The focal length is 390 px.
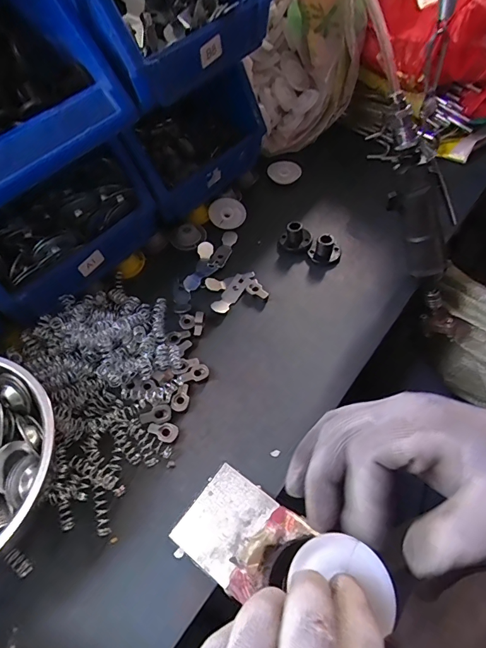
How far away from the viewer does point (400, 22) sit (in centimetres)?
52.9

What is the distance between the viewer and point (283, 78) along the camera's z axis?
0.602 meters

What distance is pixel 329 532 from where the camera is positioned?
20.4 centimetres

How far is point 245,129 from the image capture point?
1.685 feet

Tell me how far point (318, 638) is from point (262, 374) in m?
0.279

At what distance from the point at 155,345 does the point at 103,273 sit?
0.116 meters

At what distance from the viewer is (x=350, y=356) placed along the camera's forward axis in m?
0.422

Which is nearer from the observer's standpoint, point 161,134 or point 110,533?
point 110,533

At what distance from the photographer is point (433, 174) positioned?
39.8 cm

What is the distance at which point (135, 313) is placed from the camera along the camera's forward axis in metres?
0.436

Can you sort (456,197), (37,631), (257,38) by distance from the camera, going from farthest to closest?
1. (456,197)
2. (257,38)
3. (37,631)

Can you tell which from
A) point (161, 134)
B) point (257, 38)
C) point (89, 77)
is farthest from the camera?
point (161, 134)

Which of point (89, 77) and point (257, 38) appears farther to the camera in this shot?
point (257, 38)

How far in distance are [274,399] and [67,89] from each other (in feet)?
1.147

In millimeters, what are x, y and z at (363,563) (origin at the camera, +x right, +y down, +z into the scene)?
(61, 120, 196)

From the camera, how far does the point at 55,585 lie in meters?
0.310

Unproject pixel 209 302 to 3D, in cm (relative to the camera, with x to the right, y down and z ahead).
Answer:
(-3.9, -2.5, 45.5)

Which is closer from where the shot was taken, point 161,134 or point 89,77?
point 89,77

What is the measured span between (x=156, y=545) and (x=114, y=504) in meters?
0.050

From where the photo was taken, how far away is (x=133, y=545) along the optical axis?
0.326 metres

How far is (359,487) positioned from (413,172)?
32.6cm

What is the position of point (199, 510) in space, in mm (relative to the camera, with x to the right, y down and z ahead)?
(-37, 159, 334)

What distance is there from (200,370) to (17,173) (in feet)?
0.780
